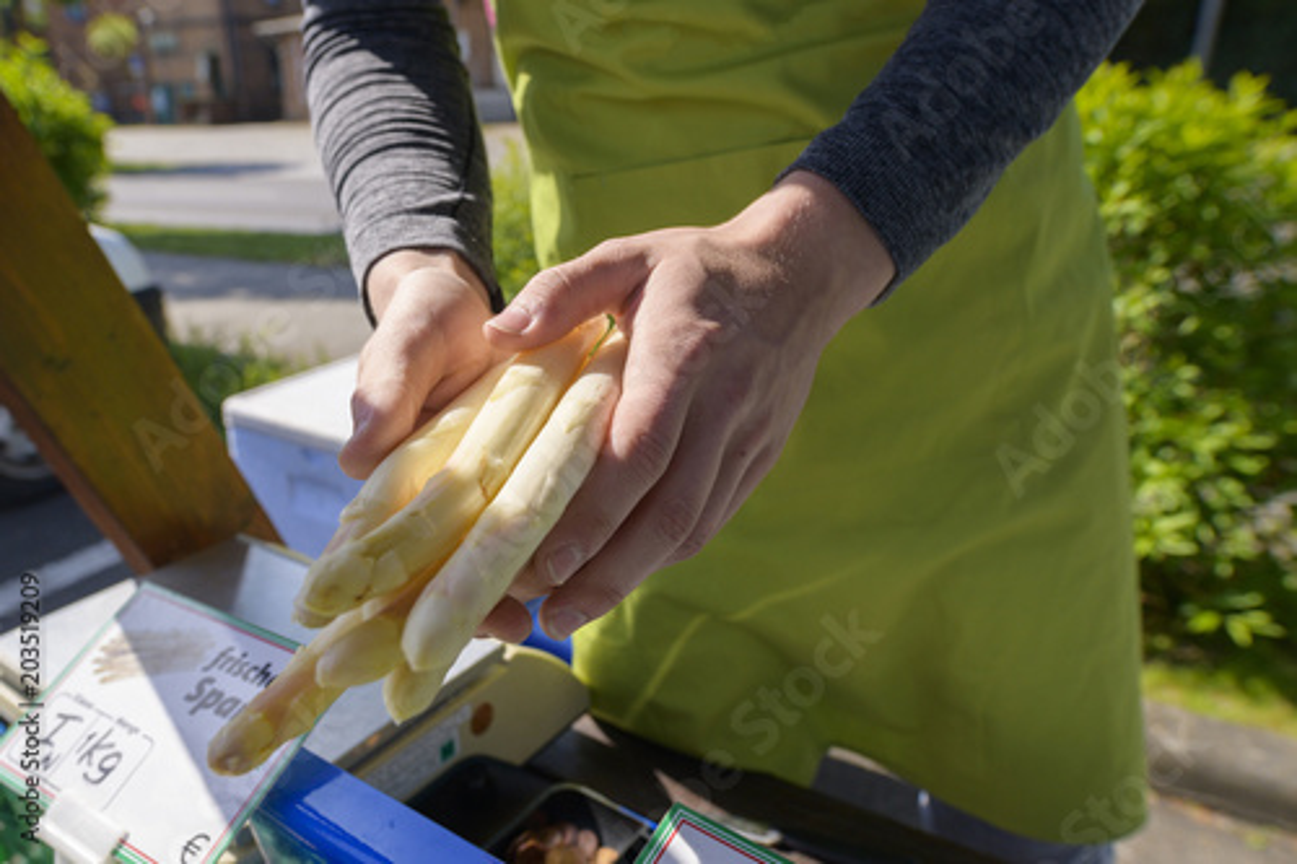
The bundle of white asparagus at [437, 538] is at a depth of 0.39 m.
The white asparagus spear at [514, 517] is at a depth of 0.39 m.
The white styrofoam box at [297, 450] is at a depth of 1.00 m.
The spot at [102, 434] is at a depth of 0.61 m.
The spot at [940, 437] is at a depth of 0.60 m.
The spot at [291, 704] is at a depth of 0.40 m.
